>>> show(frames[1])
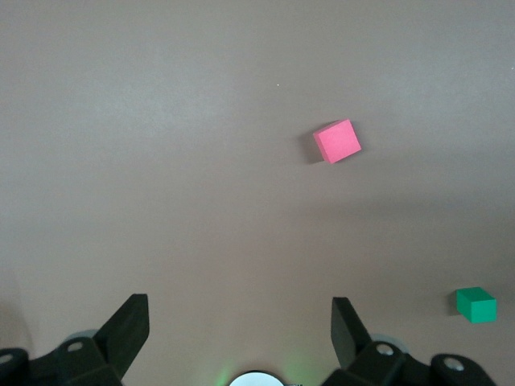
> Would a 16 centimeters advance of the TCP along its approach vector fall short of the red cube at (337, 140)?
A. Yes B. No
A. Yes
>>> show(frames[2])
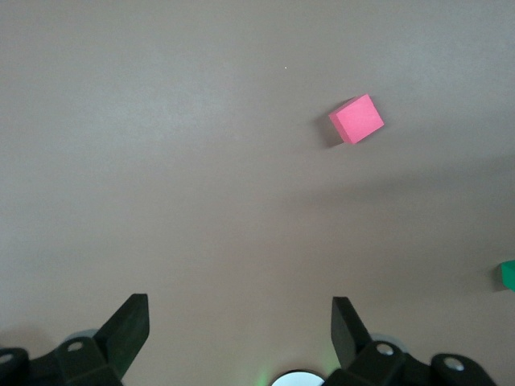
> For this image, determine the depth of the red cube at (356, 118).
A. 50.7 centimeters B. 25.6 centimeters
A. 50.7 centimeters
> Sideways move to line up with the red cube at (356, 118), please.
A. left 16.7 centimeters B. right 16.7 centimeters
B. right 16.7 centimeters
